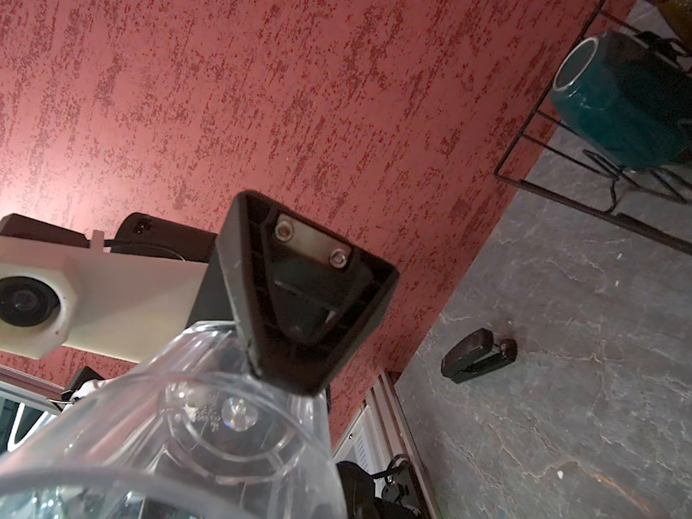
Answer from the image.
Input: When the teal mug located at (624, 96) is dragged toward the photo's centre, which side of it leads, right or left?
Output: left
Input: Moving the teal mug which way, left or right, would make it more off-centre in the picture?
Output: right
